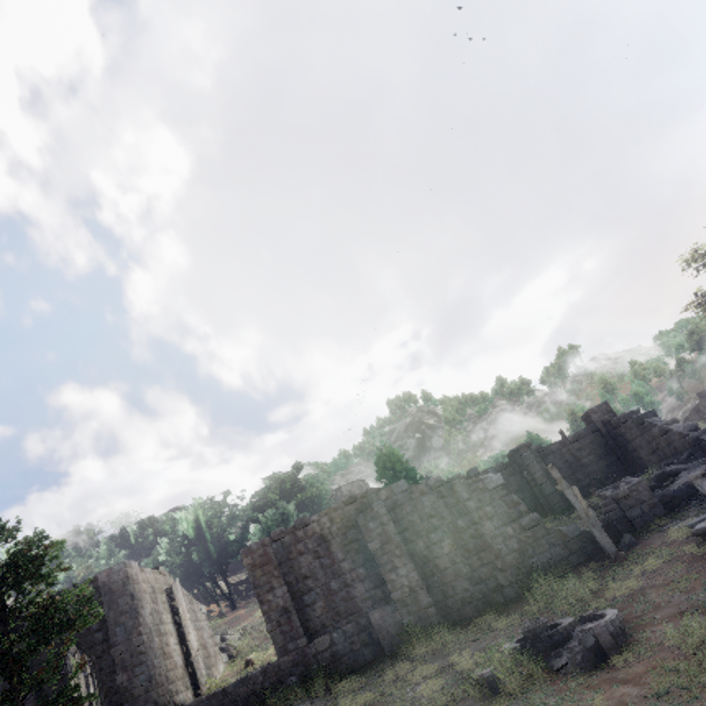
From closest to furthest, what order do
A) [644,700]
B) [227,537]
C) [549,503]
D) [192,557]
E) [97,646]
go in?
[644,700]
[97,646]
[549,503]
[192,557]
[227,537]

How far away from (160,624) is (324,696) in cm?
942

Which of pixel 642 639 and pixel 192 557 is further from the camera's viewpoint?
pixel 192 557

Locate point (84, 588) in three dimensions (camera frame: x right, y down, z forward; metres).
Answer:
(-6.88, 6.06, 12.63)

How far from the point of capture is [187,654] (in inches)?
955

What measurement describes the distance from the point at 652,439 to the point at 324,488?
43520 mm

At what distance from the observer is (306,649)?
66.6 feet

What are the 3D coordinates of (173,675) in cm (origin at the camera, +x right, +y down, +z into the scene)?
(-801, 1426, 2228)

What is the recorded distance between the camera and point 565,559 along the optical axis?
21.1 metres

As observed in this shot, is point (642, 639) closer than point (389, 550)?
Yes

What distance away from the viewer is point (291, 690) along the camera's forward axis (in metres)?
19.5

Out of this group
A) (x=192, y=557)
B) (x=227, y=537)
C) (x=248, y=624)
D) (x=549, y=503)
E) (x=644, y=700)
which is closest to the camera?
(x=644, y=700)

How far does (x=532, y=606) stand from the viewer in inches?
725

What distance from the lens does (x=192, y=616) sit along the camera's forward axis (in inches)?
1103

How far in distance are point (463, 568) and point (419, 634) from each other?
3.27m

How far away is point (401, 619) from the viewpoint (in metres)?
20.5

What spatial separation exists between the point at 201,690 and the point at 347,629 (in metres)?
8.89

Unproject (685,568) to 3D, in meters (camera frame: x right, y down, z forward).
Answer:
(8.99, 6.03, 15.80)

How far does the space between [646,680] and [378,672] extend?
1013 cm

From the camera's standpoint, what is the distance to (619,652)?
1286cm

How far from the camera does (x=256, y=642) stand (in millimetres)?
32463

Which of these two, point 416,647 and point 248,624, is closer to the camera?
point 416,647

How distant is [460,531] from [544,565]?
10.4ft
